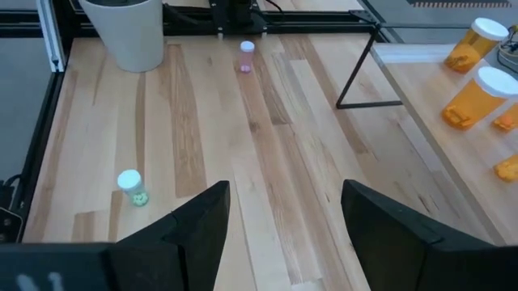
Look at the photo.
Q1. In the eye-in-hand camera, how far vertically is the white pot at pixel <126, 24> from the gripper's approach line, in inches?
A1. Up: 3.7 inches

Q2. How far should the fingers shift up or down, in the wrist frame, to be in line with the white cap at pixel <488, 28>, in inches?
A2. Up: 3.2 inches

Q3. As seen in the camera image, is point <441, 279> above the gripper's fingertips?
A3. No

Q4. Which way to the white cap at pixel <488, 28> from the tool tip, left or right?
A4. Right

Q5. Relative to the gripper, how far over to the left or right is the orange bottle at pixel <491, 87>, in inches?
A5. Right: 9.2 inches

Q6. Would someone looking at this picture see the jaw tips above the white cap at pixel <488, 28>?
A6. No

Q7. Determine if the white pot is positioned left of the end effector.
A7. Yes

